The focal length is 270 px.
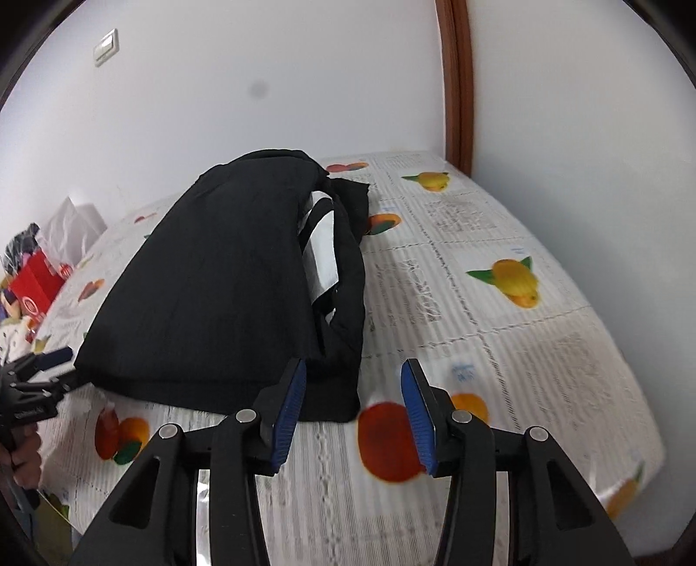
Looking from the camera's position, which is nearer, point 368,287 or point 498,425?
point 498,425

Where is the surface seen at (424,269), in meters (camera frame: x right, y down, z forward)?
(0.063, -0.023, 0.229)

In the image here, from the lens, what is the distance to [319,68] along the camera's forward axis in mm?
410

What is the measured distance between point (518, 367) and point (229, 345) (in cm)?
18.8

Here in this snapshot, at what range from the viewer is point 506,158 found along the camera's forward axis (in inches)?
15.08

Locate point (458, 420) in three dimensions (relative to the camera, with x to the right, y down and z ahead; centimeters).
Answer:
(3.1, 3.6, 6.8)

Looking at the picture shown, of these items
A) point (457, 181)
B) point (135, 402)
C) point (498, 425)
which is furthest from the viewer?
point (457, 181)

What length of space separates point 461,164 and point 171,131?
0.696 m

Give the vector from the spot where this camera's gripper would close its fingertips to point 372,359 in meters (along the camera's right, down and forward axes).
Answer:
(0.012, 0.005, 0.042)

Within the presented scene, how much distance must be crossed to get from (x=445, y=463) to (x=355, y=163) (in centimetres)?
49.3

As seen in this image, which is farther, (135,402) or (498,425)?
(135,402)

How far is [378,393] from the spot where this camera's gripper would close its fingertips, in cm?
3.7

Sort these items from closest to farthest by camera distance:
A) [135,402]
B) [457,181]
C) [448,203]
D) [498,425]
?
[498,425], [135,402], [448,203], [457,181]

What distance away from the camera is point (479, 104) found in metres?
0.393

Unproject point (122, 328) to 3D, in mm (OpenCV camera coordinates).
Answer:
(-182, 25, 153)

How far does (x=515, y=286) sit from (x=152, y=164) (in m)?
0.777

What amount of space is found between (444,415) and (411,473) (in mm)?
74

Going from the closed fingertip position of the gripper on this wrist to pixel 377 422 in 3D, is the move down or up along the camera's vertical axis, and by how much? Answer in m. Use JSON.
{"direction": "down", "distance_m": 0.036}

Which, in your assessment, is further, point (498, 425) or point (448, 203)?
point (448, 203)

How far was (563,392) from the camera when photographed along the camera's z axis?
0.439ft

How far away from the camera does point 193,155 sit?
0.495 metres

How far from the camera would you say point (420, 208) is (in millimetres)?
307

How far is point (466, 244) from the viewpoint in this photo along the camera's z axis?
0.249 meters

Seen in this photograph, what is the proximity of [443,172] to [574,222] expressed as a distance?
229mm

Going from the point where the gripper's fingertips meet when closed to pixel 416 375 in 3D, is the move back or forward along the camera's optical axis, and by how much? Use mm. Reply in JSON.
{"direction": "back", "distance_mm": 35}

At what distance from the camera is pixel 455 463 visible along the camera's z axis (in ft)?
0.187

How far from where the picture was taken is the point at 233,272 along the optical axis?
17.2cm
